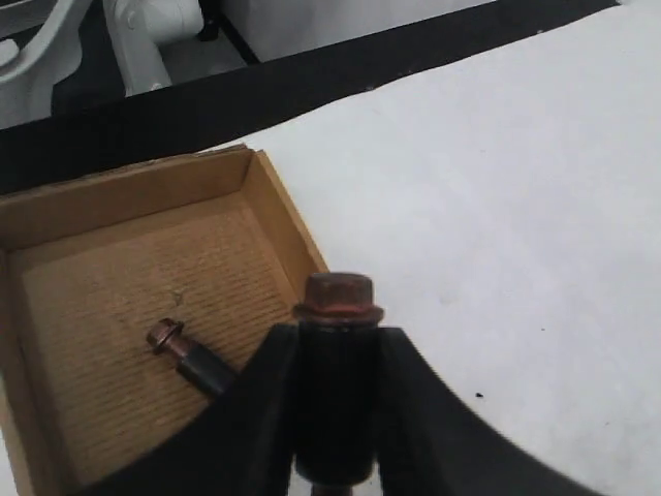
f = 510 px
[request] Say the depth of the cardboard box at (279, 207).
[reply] 29.2 centimetres.
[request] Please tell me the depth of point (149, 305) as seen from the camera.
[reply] 28.0 centimetres or so.
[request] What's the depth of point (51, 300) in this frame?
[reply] The camera is 26.9 centimetres from point (51, 300).
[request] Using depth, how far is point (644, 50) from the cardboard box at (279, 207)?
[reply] They're about 47.8 centimetres apart.
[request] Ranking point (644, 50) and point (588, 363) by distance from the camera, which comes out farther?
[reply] That's point (644, 50).
